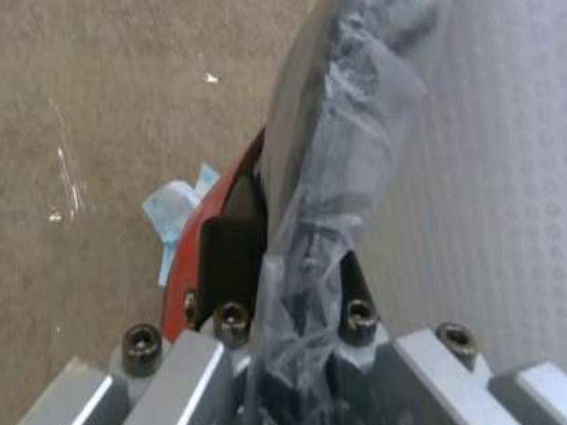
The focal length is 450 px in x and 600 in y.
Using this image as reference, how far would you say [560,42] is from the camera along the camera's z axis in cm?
15.7

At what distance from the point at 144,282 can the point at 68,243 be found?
7.0 centimetres

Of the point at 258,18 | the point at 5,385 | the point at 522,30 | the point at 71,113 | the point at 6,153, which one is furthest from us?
the point at 258,18

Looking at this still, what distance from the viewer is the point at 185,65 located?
0.471 meters

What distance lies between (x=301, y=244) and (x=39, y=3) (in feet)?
1.450

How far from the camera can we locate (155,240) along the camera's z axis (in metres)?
0.396

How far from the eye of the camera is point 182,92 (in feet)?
1.504

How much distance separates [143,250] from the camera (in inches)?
15.31

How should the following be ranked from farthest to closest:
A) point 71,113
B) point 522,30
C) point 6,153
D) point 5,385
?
point 71,113 > point 6,153 > point 5,385 > point 522,30

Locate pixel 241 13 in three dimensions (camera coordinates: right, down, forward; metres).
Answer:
(-0.049, -0.173, 0.523)

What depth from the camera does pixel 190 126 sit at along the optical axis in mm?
448

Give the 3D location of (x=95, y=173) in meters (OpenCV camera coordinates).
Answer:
(-0.170, -0.026, 0.395)

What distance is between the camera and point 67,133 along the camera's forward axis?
15.60 inches

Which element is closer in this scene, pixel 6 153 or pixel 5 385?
pixel 5 385

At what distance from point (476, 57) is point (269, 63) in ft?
1.226

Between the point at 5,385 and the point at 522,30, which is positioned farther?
the point at 5,385

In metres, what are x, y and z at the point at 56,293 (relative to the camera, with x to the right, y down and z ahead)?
(-0.184, 0.050, 0.349)

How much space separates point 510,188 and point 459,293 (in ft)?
0.108

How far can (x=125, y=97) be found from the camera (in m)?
0.432

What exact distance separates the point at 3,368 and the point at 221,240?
0.952ft

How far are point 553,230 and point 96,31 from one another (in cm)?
42.0

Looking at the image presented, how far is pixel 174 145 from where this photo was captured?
17.10 inches

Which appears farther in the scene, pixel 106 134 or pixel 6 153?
pixel 106 134
